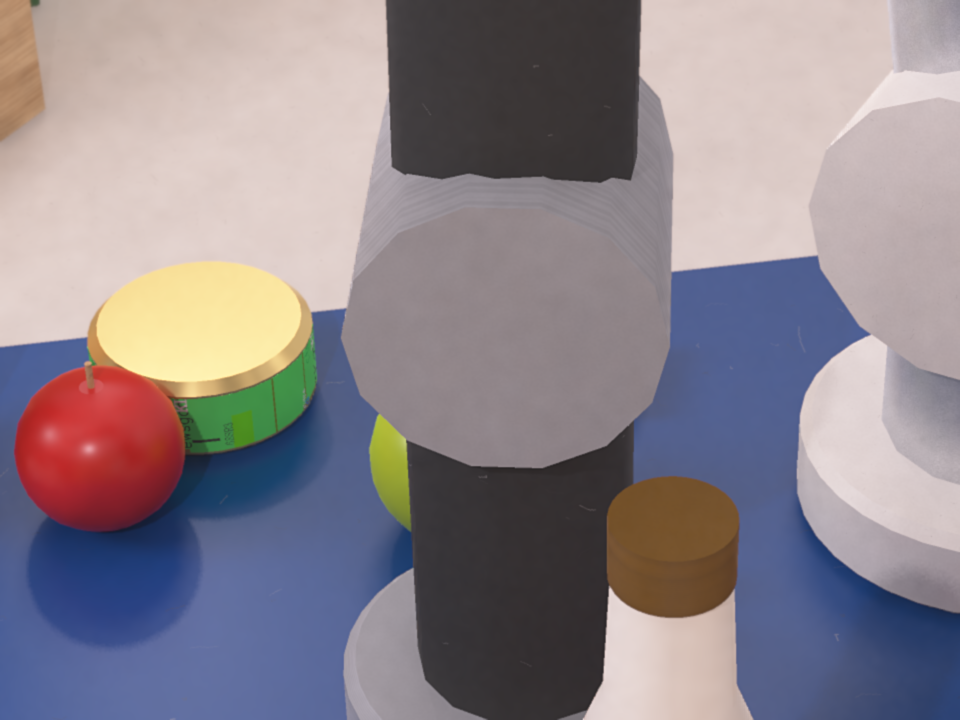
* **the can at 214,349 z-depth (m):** 0.996
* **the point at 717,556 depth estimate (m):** 0.601
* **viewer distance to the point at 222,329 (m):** 1.005
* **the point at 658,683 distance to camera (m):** 0.620
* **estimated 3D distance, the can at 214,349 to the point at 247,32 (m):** 1.682
